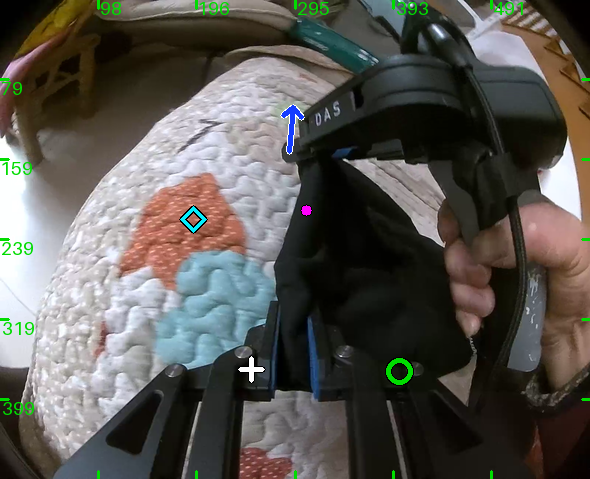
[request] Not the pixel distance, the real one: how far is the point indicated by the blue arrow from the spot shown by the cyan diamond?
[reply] 22.7 cm
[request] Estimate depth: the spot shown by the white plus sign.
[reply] 7.1 cm
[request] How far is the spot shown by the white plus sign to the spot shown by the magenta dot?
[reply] 10.0 cm
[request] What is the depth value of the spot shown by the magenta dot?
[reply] 14.2 cm
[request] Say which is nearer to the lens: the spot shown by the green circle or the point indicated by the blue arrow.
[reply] The spot shown by the green circle
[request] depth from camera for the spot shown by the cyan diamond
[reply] 15.2 cm
